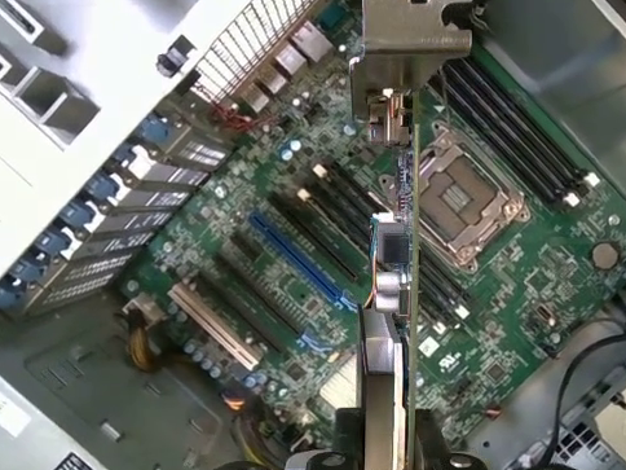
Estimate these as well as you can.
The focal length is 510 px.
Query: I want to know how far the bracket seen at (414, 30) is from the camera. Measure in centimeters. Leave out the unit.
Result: 11.5
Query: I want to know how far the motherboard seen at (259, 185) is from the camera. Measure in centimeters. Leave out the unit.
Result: 38.7
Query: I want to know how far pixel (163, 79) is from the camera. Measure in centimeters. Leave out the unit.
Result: 23.9
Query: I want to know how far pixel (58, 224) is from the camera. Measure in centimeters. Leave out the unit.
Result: 28.2
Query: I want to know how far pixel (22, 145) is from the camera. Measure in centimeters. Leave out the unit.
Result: 42.1
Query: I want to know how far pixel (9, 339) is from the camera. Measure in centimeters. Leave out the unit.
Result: 28.2
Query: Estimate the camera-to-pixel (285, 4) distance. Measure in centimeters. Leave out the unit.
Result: 30.3
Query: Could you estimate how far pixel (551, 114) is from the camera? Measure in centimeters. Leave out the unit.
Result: 36.6
